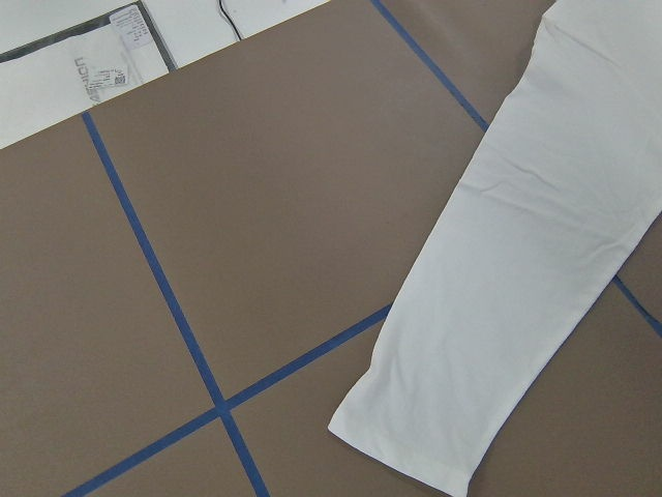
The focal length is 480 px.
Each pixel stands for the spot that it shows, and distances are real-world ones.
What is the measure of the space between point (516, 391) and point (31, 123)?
741mm

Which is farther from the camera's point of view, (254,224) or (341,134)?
(341,134)

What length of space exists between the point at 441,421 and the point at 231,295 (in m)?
0.236

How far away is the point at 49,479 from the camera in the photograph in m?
0.428

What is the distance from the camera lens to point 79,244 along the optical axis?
0.516 m

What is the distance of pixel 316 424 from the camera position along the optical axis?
44.1 centimetres

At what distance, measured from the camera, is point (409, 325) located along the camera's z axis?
0.473 metres

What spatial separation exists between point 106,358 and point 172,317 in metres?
0.073

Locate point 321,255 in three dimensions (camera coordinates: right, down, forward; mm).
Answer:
(-11, 4, 504)

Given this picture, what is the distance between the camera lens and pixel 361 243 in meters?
0.509

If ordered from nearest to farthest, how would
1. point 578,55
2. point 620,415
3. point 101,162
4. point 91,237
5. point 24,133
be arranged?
point 620,415
point 91,237
point 101,162
point 578,55
point 24,133

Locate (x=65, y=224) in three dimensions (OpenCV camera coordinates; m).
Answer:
(-0.291, -0.030, 0.526)

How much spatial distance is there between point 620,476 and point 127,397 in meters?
0.449

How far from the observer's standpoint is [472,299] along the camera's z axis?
482 mm

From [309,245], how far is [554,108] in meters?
0.337

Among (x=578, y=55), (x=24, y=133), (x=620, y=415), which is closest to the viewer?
(x=620, y=415)

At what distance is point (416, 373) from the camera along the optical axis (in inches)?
17.91

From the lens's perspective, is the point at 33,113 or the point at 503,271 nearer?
the point at 503,271

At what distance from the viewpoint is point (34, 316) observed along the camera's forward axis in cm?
48.6

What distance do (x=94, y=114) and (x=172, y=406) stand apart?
366 millimetres

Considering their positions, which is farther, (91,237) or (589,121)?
(589,121)

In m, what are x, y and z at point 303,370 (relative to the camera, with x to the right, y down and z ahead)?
(-0.027, 0.113, 0.459)

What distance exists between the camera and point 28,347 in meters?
0.474
